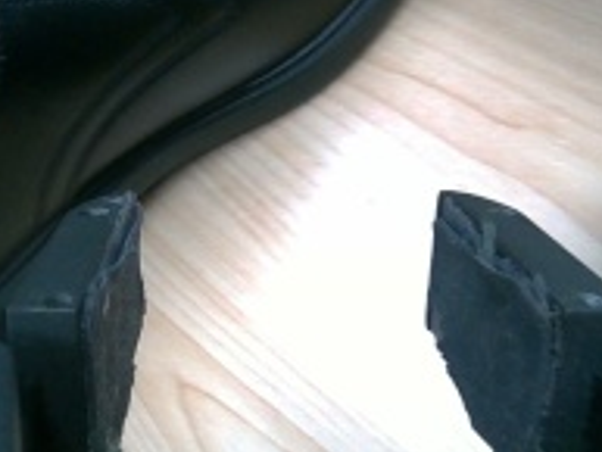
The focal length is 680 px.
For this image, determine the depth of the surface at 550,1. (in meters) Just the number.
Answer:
0.237
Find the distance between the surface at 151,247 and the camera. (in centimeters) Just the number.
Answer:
22.5
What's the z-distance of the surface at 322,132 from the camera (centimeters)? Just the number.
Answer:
23.1
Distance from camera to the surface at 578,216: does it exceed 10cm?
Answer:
Yep.
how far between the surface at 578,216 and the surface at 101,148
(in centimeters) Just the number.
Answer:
13.5
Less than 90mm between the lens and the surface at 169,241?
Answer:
Nope.
